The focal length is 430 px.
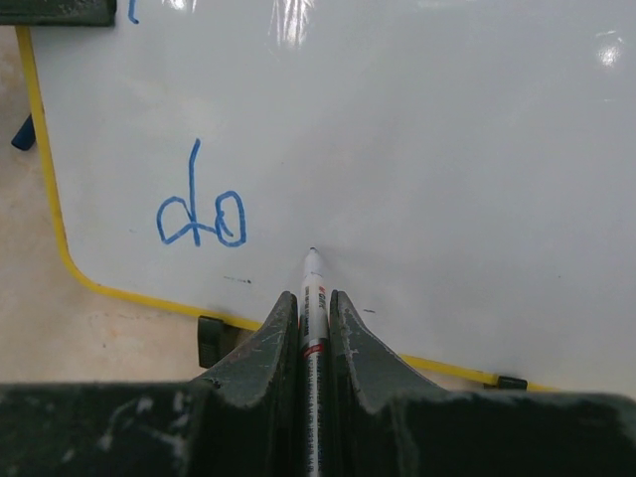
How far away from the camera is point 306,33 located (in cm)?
16.8

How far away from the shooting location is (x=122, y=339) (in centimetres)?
26.3

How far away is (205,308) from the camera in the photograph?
238 mm

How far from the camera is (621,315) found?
186 millimetres

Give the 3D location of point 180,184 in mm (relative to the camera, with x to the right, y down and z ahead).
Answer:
(-66, -26, 209)

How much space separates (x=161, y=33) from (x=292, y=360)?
15.8cm

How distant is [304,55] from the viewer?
17.1cm

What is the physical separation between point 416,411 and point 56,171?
0.787 ft

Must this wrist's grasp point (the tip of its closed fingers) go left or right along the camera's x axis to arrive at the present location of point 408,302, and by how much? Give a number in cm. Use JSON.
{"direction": "right", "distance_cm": 4.4}

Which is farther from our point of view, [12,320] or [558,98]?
[12,320]

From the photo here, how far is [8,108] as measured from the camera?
0.35 metres

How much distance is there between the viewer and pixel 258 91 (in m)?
0.18

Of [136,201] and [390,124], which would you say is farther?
[136,201]

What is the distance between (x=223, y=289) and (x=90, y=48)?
12.7 centimetres

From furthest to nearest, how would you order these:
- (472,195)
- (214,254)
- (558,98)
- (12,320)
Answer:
(12,320), (214,254), (472,195), (558,98)

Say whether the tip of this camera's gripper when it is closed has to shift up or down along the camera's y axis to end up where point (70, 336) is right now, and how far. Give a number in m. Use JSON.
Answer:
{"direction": "down", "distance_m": 0.039}

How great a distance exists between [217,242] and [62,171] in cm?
8.7

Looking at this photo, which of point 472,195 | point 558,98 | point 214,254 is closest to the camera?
point 558,98

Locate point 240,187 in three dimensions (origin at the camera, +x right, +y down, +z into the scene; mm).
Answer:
(-36, -24, 202)

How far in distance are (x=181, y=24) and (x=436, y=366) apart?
0.649 ft

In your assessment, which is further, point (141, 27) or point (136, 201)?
point (136, 201)

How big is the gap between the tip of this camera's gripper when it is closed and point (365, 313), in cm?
7.3

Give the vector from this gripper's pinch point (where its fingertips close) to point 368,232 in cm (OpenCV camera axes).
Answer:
(2.3, -2.4, 4.8)

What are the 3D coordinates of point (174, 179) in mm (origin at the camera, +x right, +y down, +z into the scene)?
(-69, -28, 208)

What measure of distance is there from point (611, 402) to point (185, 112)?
193 mm

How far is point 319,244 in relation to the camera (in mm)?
206

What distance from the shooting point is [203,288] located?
232 mm
